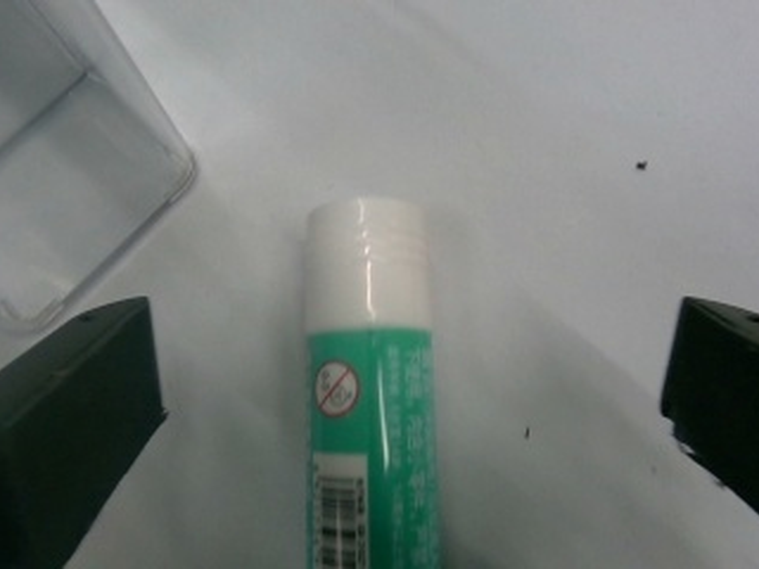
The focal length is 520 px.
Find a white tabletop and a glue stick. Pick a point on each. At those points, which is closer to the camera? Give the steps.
White tabletop: pixel (594, 143), depth ≈ 13.0 cm
Glue stick: pixel (371, 392), depth ≈ 9.2 cm
Compare the depths: 9.2 < 13.0
Closer: glue stick
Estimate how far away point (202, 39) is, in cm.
13.6
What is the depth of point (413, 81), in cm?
13.3
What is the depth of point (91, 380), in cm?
7.0
